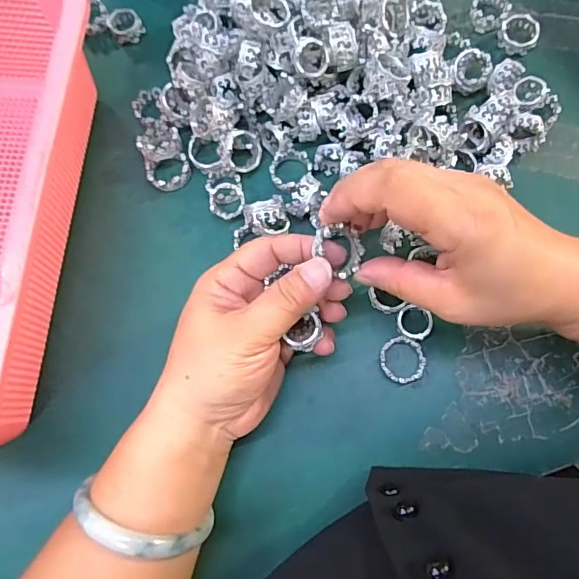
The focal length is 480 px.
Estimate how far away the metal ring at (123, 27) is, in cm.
35.6
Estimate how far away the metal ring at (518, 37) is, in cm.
35.2
